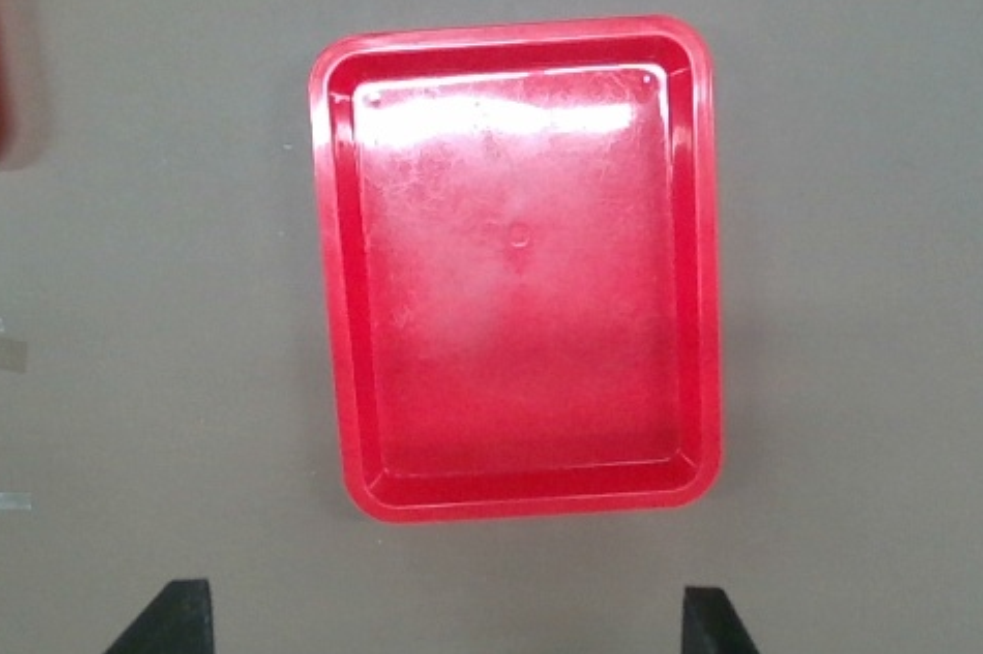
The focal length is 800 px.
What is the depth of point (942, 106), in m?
0.551
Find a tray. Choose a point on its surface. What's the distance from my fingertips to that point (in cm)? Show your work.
Where the fingertips would meet: at (455, 603), depth ≈ 16.4 cm
Tray: at (514, 174), depth ≈ 55.9 cm
Ahead = object depth − fingertip depth = 55.9 − 16.4 = 39.5 cm
Right of the fingertips ≈ 1.5 cm
Down from the fingertips ≈ -15.5 cm
Straight-line distance = √(ahead² + right² + down²) = √(39.5² + 1.5² + (-15.5)²) = 42.5 cm
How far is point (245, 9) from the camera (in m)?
0.543
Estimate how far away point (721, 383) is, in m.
0.575
